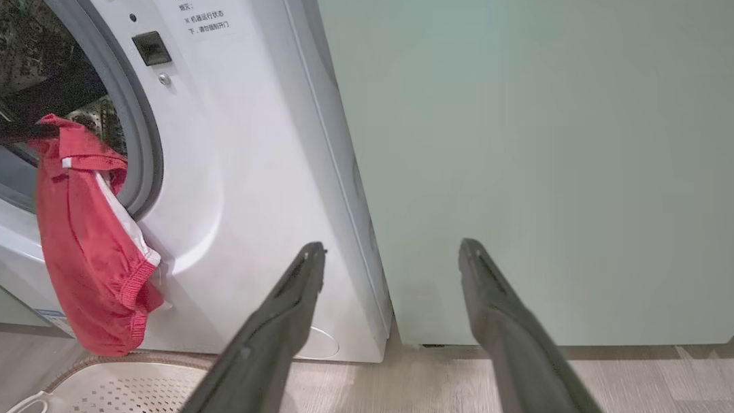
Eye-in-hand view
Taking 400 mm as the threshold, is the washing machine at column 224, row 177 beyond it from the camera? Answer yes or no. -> no
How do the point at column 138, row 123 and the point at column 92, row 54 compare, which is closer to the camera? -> point at column 92, row 54
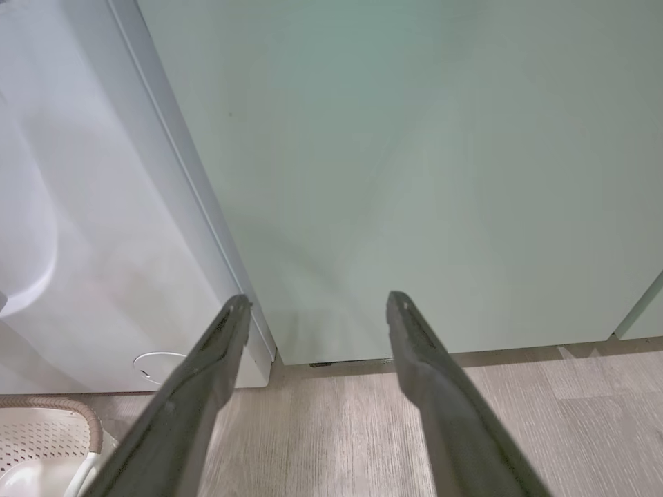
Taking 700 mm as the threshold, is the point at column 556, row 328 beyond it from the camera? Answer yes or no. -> no
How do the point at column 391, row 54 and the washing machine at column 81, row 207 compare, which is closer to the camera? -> point at column 391, row 54
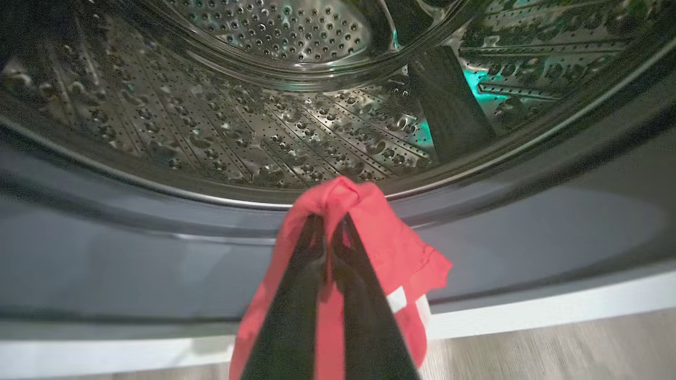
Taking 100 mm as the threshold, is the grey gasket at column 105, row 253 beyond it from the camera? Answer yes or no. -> yes
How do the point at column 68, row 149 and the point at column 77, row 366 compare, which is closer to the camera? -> point at column 68, row 149
